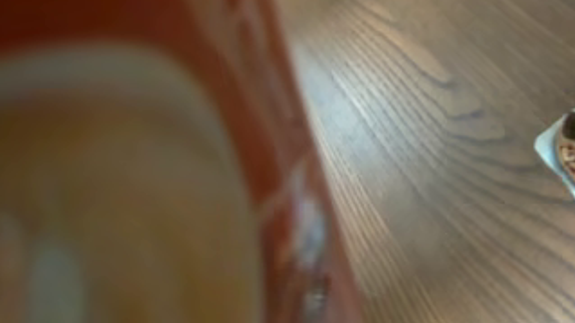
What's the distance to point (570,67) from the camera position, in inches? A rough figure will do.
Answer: Looks like 13 inches.
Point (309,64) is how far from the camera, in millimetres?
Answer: Close to 595 millimetres.
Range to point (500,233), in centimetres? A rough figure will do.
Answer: 36 centimetres from the camera.
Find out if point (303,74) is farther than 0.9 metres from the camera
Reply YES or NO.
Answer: NO
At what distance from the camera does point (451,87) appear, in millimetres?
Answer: Roughly 416 millimetres from the viewpoint.
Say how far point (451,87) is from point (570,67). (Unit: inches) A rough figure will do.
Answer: Straight line: 4 inches.
